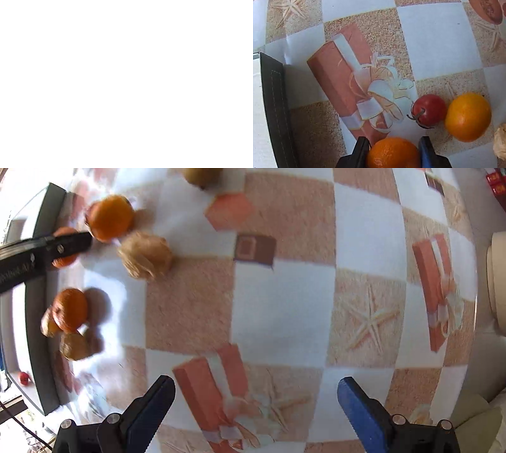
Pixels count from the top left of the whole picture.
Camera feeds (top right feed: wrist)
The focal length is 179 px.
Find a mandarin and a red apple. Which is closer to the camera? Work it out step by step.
Mandarin: pixel (393, 163), depth ≈ 9.7 cm
Red apple: pixel (430, 109), depth ≈ 11.8 cm
Depths: 9.7 < 11.8
Closer: mandarin
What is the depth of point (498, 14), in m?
0.144
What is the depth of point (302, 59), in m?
0.132
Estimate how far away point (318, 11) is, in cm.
13.4
